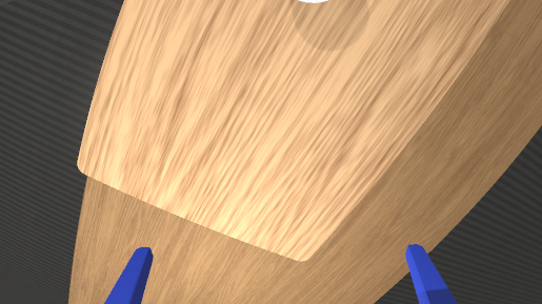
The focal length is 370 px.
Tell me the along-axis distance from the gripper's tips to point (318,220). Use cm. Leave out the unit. 33.0
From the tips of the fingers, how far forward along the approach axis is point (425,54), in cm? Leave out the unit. 32.9
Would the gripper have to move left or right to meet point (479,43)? right
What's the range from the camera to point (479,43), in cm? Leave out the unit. 40.5
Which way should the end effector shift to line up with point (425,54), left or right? right
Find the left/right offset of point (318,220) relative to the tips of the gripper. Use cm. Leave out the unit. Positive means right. 6.2
